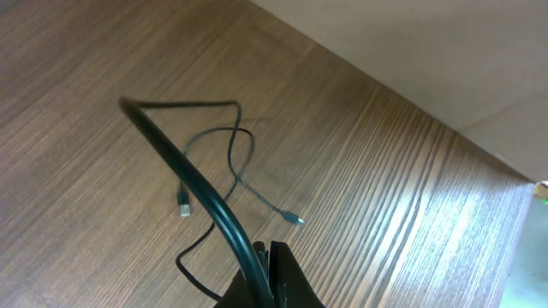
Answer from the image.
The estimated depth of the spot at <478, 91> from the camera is 35.8 cm.
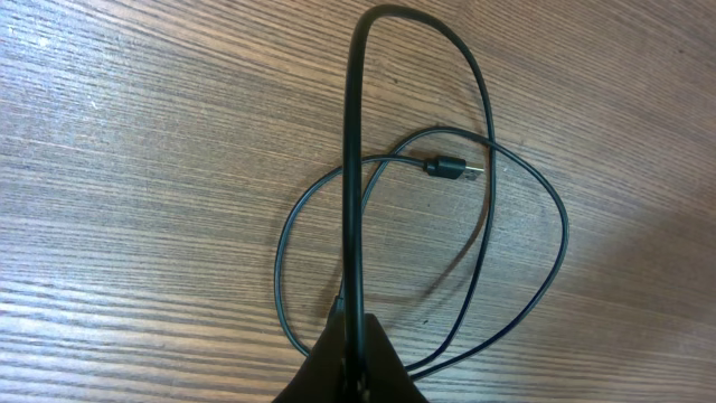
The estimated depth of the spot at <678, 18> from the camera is 24.0 cm.
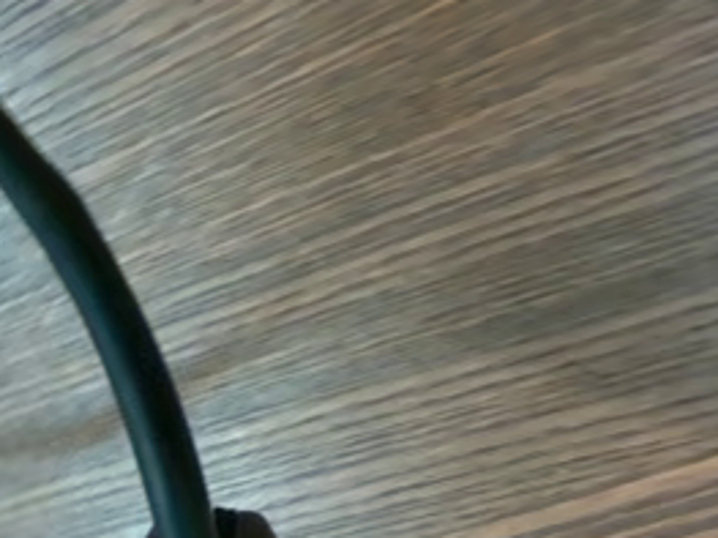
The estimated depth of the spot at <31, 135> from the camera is 12.3 cm.
